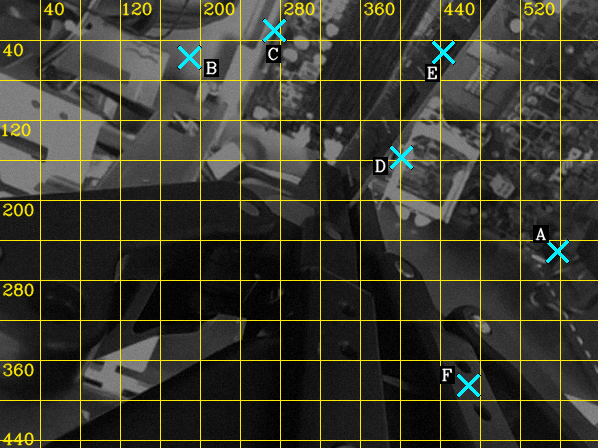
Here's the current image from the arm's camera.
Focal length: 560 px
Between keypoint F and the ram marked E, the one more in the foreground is keypoint F.
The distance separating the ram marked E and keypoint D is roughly 9 inches.
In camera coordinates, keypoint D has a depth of 14 inches.
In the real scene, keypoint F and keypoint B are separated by 12 inches, point to point.
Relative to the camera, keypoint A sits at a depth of 15 inches.
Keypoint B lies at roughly 14 inches from the camera.
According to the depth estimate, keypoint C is 13 inches from the camera.
